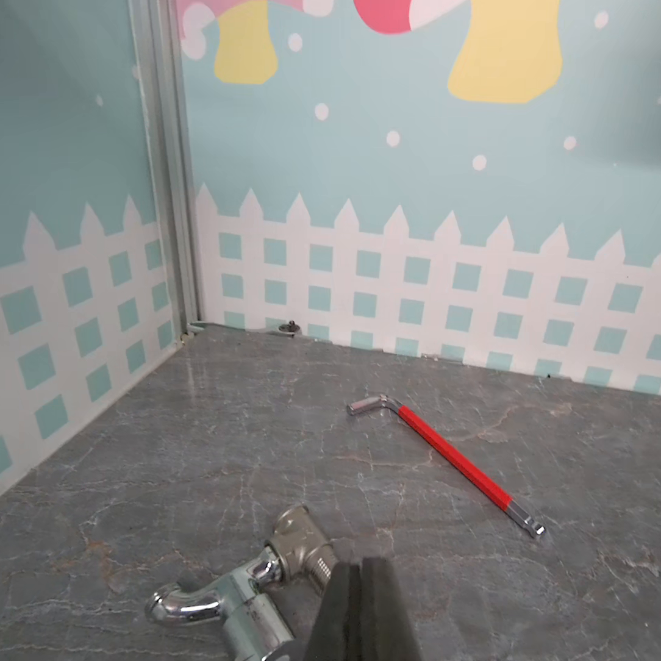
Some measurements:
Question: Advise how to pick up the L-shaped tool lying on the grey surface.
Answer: Grip it around the middle of its straight red section, keeping clear of the bent end.

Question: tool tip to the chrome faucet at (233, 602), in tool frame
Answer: Shift 6 cm to the left, 11 cm down and 7 cm forward.

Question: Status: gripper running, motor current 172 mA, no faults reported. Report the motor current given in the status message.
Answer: 172 mA

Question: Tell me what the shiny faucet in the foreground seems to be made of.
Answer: chrome-plated metal

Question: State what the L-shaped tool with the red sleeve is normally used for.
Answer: turning hex socket screws

